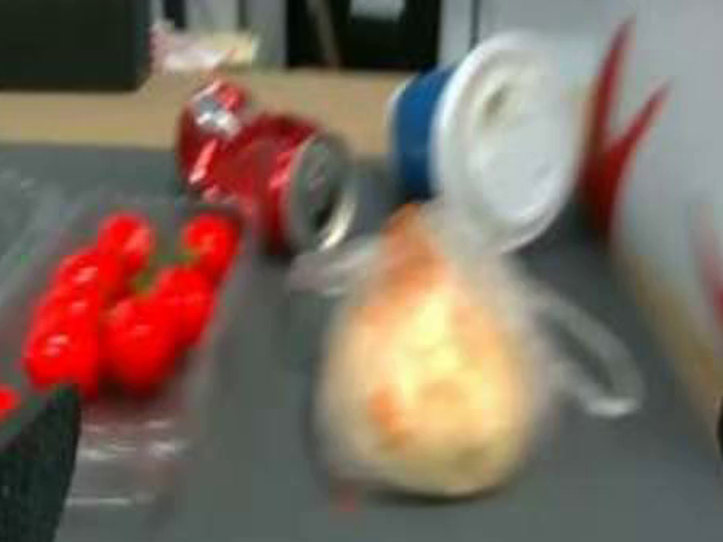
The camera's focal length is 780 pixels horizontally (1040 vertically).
For the wrapped bun at x=427, y=372 versus the crushed red can at x=263, y=167, closer to the camera is the wrapped bun.
Measured from the camera, the blue-and-white cup at x=480, y=137 is 0.436 metres away.
Along the camera's viewing axis, the spot at x=323, y=170 is 0.440 metres out.
Measured from the camera, the farther of the spot at x=654, y=408 and the spot at x=380, y=392 is the spot at x=654, y=408.
The segment joining the spot at x=137, y=526 and the wrapped bun at x=427, y=372 has a length of 0.108 metres.
The distance from the camera to the spot at x=476, y=149 is 0.436 metres.
